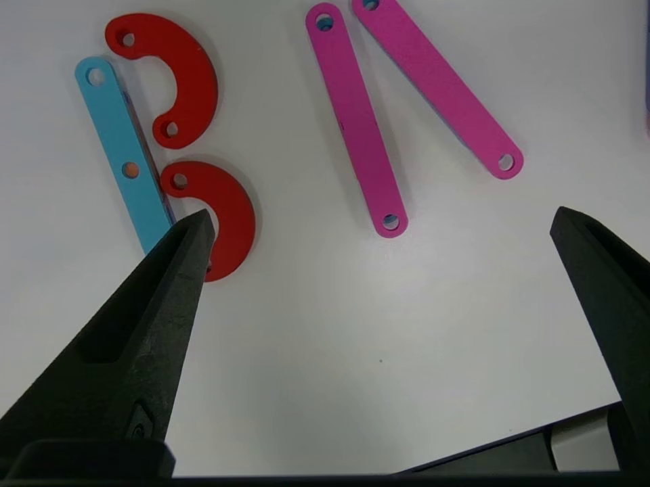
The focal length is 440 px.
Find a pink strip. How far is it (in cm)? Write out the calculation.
Location: (482, 126)
Edges: (424, 96), (453, 71)
Apparent span = √((453 − 424)² + (96 − 71)²) = 38 px
Real span ≈ 2.0 cm
Depth = focal length × real span / apparent span = 440 × 2.0 / 38 = 23.2 cm
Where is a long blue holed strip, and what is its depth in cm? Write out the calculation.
Location: (124, 146)
Edges: (108, 159), (145, 144)
Apparent span = √((145 − 108)² + (159 − 144)²) = 40 px
Real span ≈ 2.2 cm
Depth = focal length × real span / apparent span = 440 × 2.2 / 40 = 24.2 cm
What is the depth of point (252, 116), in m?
0.244
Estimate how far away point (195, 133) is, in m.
0.239
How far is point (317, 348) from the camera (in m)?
0.276
